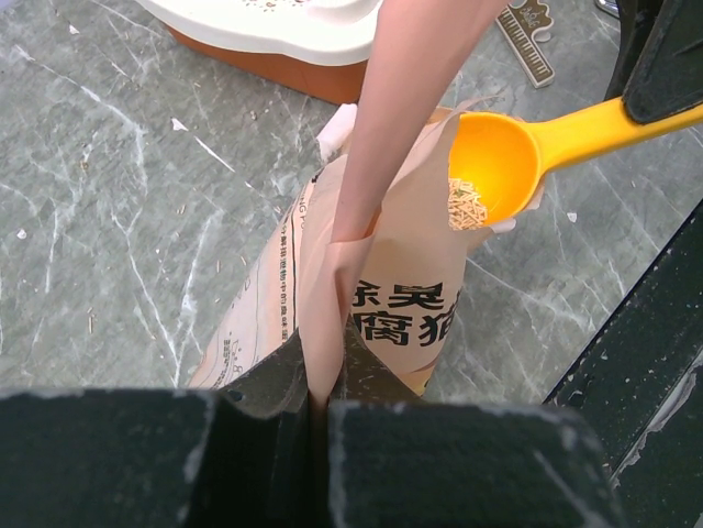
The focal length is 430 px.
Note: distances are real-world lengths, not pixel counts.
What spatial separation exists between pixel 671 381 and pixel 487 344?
0.139m

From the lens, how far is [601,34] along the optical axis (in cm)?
44.2

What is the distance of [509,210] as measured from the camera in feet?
0.674

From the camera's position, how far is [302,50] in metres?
0.318

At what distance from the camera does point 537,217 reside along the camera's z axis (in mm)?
377

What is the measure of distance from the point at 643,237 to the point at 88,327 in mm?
482

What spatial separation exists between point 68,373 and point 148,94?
0.938ft

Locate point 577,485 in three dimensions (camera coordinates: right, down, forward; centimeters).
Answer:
(1.6, 1.6, 3.0)

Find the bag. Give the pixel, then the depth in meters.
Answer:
(406, 276), 0.153 meters

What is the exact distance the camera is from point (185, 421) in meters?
0.033

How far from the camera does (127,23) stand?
482mm

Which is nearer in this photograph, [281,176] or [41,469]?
[41,469]

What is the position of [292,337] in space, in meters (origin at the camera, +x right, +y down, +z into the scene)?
(-0.015, 0.019, 0.114)

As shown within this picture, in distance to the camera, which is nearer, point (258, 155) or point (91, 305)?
point (91, 305)

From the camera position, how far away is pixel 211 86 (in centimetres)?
44.6

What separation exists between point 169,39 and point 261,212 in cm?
24.8

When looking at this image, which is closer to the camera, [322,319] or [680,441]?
[322,319]

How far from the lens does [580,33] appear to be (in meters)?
0.444
